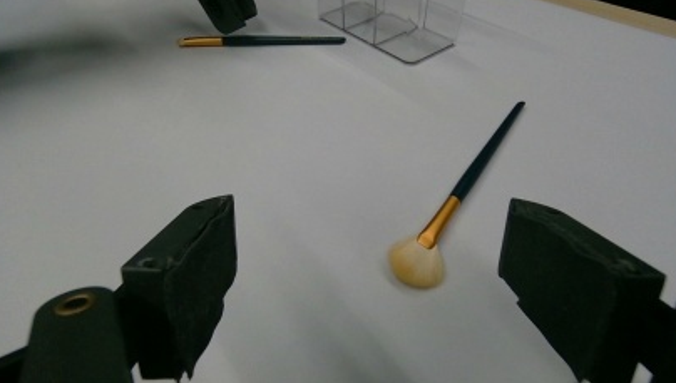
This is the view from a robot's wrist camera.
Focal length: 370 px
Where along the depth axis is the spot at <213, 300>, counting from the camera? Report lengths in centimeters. 8.0 cm.
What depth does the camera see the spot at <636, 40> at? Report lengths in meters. 0.304 m.
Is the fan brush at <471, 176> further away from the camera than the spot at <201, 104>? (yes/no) No.
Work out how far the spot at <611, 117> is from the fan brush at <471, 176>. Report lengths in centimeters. 11.6 cm.
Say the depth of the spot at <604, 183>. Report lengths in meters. 0.198 m.
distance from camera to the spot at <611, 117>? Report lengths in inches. 9.3 in.
